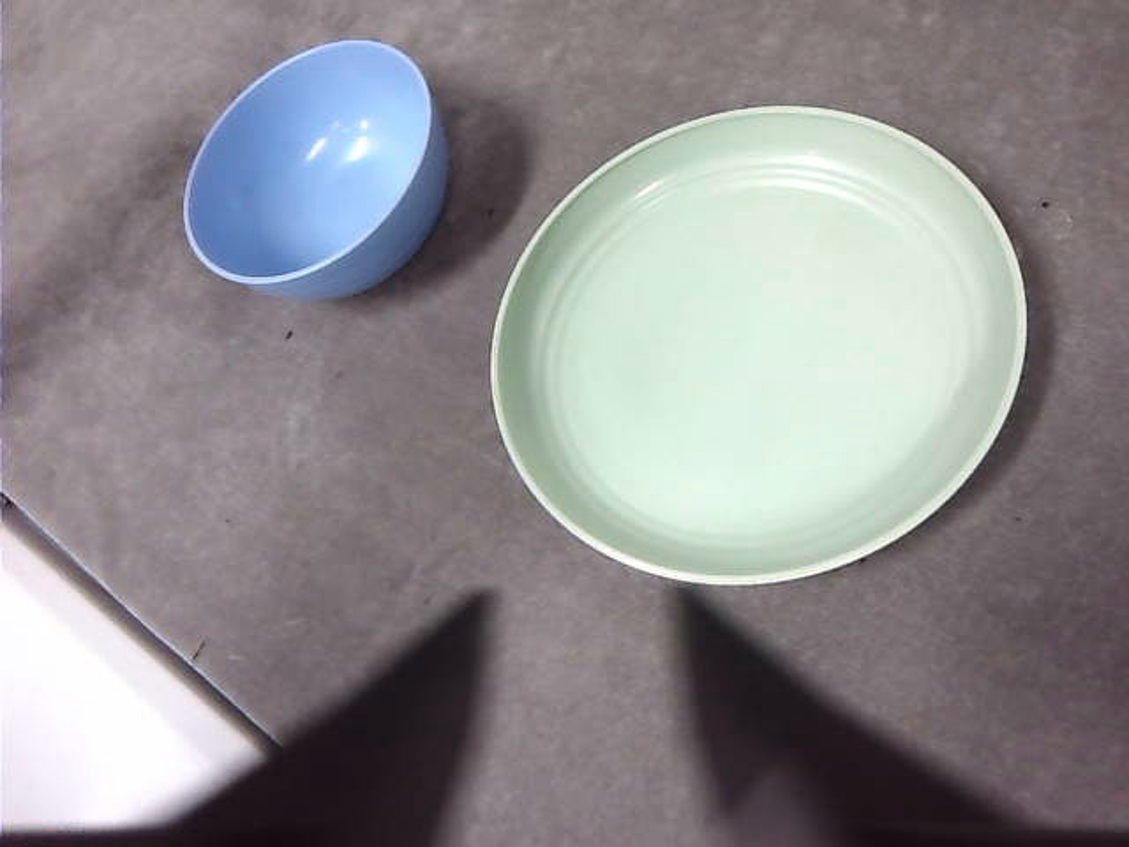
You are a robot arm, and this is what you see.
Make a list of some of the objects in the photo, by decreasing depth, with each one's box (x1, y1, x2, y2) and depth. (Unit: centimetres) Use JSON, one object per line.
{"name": "blue bowl", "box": [183, 41, 448, 298], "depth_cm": 42.6}
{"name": "light green plate", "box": [492, 108, 1025, 584], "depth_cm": 32.0}

